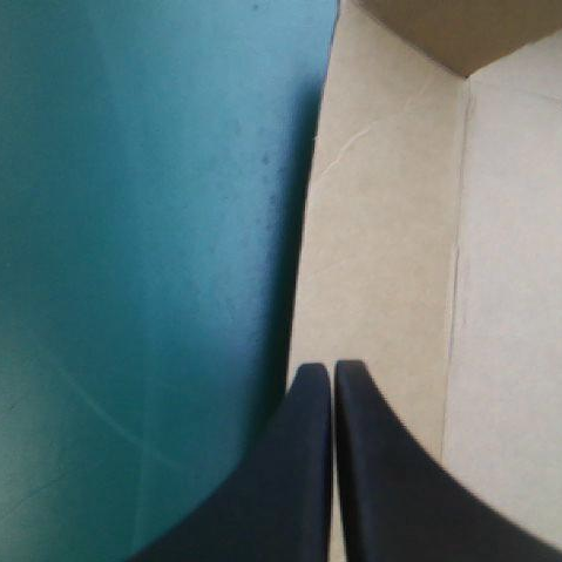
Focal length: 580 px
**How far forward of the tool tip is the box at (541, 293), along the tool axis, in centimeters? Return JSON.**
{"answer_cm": 19.3}

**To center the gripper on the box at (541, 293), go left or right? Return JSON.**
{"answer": "right"}

